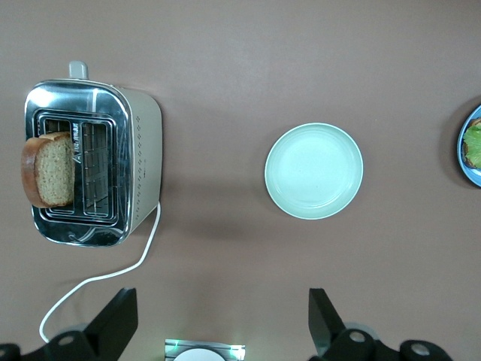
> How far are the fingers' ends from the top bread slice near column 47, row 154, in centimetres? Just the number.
36.1
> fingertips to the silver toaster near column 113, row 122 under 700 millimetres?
Yes
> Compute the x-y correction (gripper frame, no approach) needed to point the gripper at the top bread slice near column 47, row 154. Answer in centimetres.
25.8 to the left / 8.2 up
